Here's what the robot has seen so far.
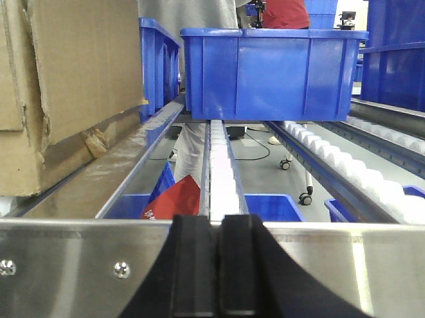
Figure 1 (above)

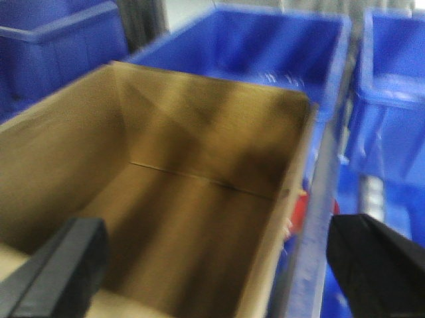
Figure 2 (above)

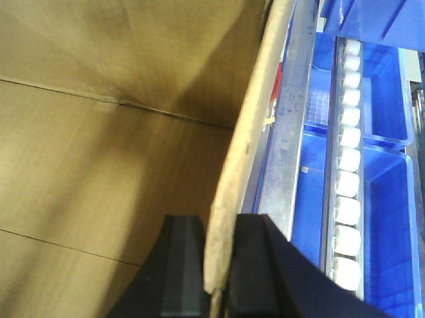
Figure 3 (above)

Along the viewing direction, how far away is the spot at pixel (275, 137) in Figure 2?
46.8 centimeters
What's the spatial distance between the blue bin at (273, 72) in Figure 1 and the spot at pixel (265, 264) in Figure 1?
59.3 centimeters
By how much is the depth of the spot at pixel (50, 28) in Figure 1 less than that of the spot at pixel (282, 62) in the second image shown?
71.1 centimeters
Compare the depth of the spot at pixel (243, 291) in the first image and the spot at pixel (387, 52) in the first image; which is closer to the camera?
the spot at pixel (243, 291) in the first image
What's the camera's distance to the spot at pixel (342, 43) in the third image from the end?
62.1 centimeters
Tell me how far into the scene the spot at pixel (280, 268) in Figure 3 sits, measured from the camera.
7.9 centimeters
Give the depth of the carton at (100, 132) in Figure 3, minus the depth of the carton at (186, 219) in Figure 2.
-18.2 centimeters
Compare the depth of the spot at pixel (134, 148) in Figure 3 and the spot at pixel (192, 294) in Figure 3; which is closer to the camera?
the spot at pixel (192, 294) in Figure 3
